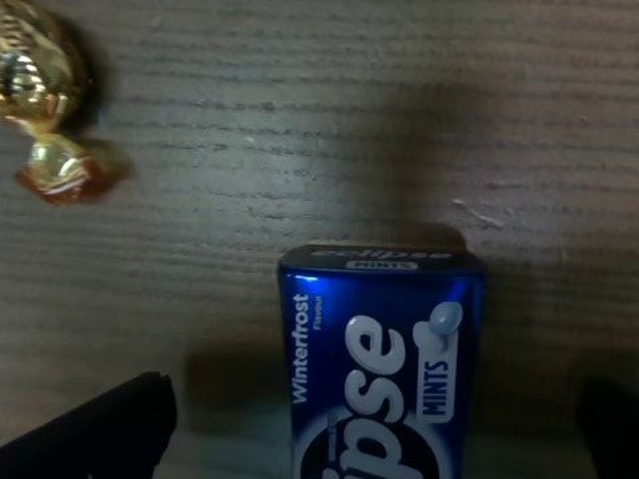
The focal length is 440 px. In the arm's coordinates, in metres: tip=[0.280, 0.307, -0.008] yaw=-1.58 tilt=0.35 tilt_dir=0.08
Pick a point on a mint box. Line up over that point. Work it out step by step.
Mint box: pixel (382, 359)
Going straight down, the gripper lands at: (382, 377)
Offset right in the picture ≈ 0.001 m
Offset up in the picture ≈ 0.013 m
Picture right, in the arm's axes = (cos(yaw), sin(yaw)) = (cos(-1.58), sin(-1.58)) = (-0.009, -1.000)
Picture up, in the arm's axes = (-sin(yaw), cos(yaw)) = (1.000, -0.009)
Move = offset right × picture right + offset up × picture up = 0.001 × (-0.009, -1.000) + 0.013 × (1.000, -0.009) = (0.013, -0.001) m
Target = tip + move = (0.280, 0.307) + (0.013, -0.001) = (0.293, 0.306) m
Length of the move = √(0.013² + (-0.001)²) = 0.013 m
Lined up before moving (within 0.02 m)? 0.013 < 0.02, so yes
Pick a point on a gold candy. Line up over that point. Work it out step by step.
Gold candy: pixel (17, 80)
Going straight down, the gripper lands at: (382, 377)
Offset right in the picture ≈ -0.071 m
Offset up in the picture ≈ 0.062 m
Picture right, in the arm's axes = (cos(yaw), sin(yaw)) = (cos(-1.58), sin(-1.58)) = (-0.009, -1.000)
Picture up, in the arm's axes = (-sin(yaw), cos(yaw)) = (1.000, -0.009)
Move = offset right × picture right + offset up × picture up = -0.071 × (-0.009, -1.000) + 0.062 × (1.000, -0.009) = (0.063, 0.070) m
Target = tip + move = (0.280, 0.307) + (0.063, 0.070) = (0.343, 0.377) m
Length of the move = √(0.063² + 0.070²) = 0.094 m
Lined up before moving (within 0.02 m)? 0.094 ≥ 0.02, so no
